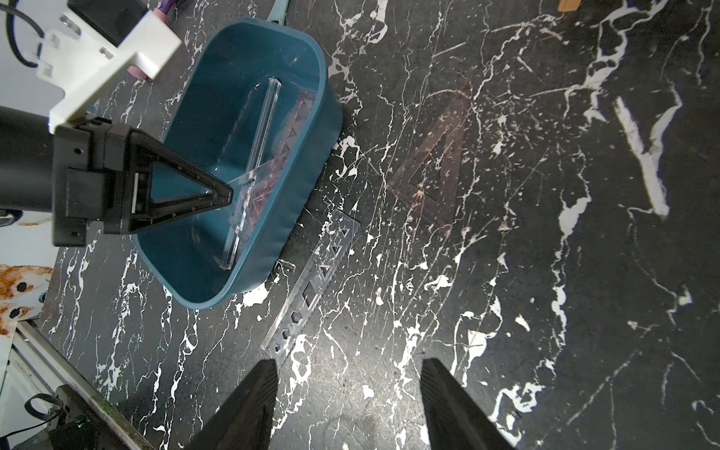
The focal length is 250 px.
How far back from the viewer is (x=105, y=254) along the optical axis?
0.416 m

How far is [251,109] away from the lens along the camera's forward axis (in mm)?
320

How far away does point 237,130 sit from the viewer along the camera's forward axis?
326mm

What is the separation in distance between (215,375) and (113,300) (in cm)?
23.7

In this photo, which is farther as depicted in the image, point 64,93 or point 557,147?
point 557,147

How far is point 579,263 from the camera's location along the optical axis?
17.8 cm

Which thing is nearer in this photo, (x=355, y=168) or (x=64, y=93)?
(x=64, y=93)

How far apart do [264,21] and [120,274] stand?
40.2 centimetres

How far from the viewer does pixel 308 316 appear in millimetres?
255

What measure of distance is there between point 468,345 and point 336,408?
0.428ft

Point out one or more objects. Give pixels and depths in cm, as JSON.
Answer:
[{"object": "reddish-tinted set square", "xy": [432, 164], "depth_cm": 22.6}]

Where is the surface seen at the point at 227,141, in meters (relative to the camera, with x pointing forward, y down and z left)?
(0.330, -0.106, 0.159)

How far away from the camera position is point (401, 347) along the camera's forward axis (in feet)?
0.712

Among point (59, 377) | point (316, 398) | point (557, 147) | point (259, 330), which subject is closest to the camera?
point (557, 147)

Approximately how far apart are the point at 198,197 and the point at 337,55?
0.204 metres

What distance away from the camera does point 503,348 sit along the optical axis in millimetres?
189

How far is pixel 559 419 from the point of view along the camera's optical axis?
17.2 centimetres

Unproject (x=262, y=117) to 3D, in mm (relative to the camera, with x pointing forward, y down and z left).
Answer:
(307, -125, 106)
